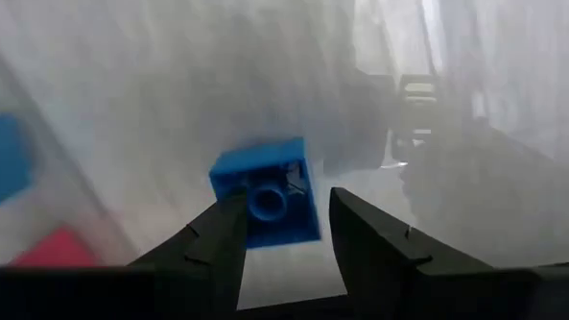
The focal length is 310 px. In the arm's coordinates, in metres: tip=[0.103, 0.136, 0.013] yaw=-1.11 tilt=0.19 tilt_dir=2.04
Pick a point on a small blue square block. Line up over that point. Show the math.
Small blue square block: at (267, 195)
Going straight down, the gripper lands at: (292, 199)
Offset right in the image: about -0.009 m
Offset up in the image: about 0.003 m
Image right, in the arm's axes = (cos(yaw), sin(yaw)) = (cos(-1.11), sin(-1.11)) = (0.445, -0.896)
Image up, in the arm's axes = (-sin(yaw), cos(yaw)) = (0.896, 0.445)
Move = offset right * image right + offset up * image up = -0.009 * (0.445, -0.896) + 0.003 * (0.896, 0.445) = (-0.001, 0.009) m
Target = tip + move = (0.103, 0.136) + (-0.001, 0.009) = (0.102, 0.145) m
Distance to move = sqrt((-0.001)^2 + 0.009^2) = 0.009 m
Lined up to begin with (within 0.02 m)? 0.009 < 0.02, so yes
